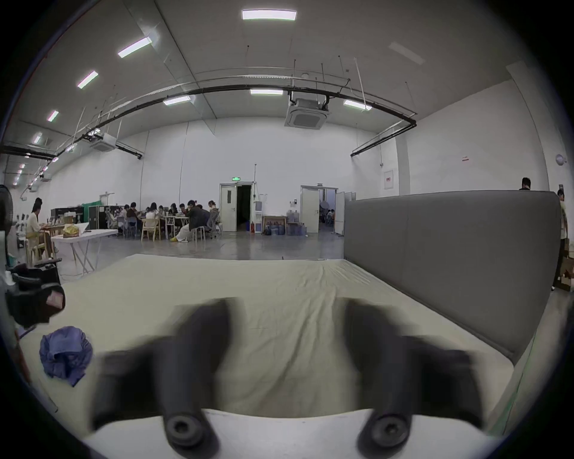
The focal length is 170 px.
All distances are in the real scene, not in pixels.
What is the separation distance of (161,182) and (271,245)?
20.683ft

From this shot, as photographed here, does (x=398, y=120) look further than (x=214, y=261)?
Yes

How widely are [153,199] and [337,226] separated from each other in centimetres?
873.7

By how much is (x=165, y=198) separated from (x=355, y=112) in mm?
9344

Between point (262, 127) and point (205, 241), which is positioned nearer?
point (205, 241)

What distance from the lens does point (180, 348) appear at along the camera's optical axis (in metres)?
0.352

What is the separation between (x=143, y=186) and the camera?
245.79 inches

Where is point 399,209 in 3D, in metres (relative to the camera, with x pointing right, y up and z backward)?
(0.592, 0.105, -0.769)

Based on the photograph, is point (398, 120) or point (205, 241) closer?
point (205, 241)

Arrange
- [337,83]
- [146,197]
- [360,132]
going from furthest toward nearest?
[360,132] → [146,197] → [337,83]

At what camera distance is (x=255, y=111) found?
6.165 meters

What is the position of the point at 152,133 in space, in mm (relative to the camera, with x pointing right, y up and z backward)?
(-6898, 4950, -5945)

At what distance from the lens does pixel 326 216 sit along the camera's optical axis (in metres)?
8.567

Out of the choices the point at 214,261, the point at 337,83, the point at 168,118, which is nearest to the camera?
the point at 214,261

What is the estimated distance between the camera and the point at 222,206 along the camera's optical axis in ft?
23.064

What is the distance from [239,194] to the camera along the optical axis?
7.374m

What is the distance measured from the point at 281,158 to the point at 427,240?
287.06 inches

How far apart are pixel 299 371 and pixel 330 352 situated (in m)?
0.116

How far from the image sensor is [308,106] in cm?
330.2

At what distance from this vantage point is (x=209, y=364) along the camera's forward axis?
325 millimetres

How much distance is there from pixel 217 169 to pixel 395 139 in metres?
8.294

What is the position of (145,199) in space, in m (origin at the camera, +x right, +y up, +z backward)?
(-6.885, 1.495, -6.335)

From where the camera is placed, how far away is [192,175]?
6.629m
